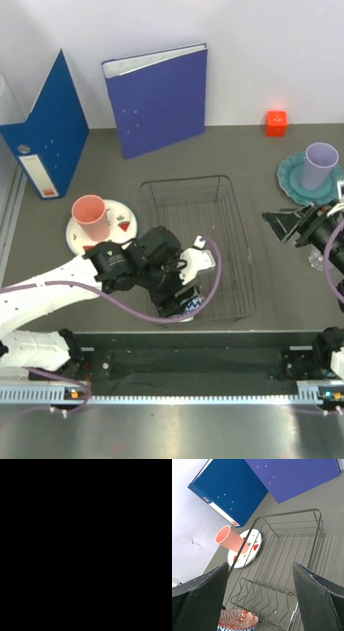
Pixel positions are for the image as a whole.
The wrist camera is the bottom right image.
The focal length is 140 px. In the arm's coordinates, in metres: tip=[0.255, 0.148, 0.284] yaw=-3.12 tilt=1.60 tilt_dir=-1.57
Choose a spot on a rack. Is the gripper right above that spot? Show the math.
Rack: at (292, 552)
Spot straight below the gripper: (331, 621)
Error right in the image ≈ -0.058 m
Error up in the image ≈ 0.224 m
Image right, in the arm's axes = (cos(yaw), sin(yaw)) = (cos(-3.12), sin(-3.12)) = (-1.000, -0.022)
Image up, in the arm's axes = (-sin(yaw), cos(yaw)) = (0.022, -1.000)
Move = error right · image right + error up · image up = -0.058 · (-1.000, -0.022) + 0.224 · (0.022, -1.000) = (0.063, -0.223) m
Goal = tip + move = (0.255, 0.148) + (0.063, -0.223) = (0.318, -0.075) m
Distance to move = √(0.063² + (-0.223)²) = 0.232 m
Lined up (within 0.02 m)? 0.232 ≥ 0.02, so no
